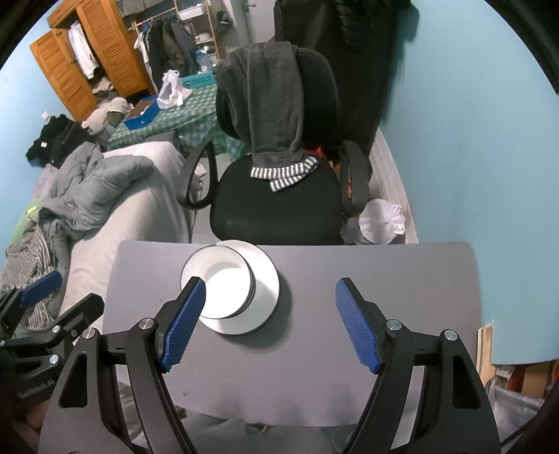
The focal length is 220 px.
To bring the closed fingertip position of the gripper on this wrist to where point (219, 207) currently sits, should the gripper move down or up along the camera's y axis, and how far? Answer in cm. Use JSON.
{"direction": "up", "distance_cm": 10.0}

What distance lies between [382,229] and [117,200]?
1145mm

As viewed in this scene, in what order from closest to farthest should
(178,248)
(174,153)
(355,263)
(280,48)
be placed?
(355,263) < (178,248) < (280,48) < (174,153)

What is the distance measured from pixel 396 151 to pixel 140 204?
1126 mm

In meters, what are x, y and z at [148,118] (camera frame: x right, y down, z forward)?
(-0.845, -0.742, 1.176)

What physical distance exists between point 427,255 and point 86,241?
1252 mm

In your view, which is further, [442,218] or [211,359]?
[442,218]

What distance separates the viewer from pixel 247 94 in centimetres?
60.2

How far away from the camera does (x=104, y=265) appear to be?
0.663 metres

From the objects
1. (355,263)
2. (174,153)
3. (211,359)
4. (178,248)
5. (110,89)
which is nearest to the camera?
(211,359)

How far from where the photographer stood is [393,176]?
2.760ft

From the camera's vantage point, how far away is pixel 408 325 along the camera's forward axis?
1.053 feet

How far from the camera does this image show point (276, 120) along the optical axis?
0.673 metres

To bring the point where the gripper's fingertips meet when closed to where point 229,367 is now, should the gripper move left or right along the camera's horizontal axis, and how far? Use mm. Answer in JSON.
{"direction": "left", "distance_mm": 77}

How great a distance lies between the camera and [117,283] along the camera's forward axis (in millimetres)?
411

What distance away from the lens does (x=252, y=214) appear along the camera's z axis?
0.703 metres

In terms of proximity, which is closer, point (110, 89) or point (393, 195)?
point (393, 195)

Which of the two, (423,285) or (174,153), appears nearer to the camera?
(423,285)

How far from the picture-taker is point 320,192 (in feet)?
2.343

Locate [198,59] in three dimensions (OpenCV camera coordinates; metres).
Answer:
(-0.572, -1.321, 1.261)

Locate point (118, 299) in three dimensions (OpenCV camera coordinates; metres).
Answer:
(-0.358, 0.172, 0.392)

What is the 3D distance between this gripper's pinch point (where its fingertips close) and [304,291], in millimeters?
269

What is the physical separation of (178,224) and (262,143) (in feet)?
2.069

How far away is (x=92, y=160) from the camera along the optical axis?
3.001 ft

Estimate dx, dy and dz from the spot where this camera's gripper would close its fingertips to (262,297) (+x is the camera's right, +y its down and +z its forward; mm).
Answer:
(-15, 81, 216)

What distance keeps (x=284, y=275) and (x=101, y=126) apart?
1807 mm

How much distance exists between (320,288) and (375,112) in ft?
2.898
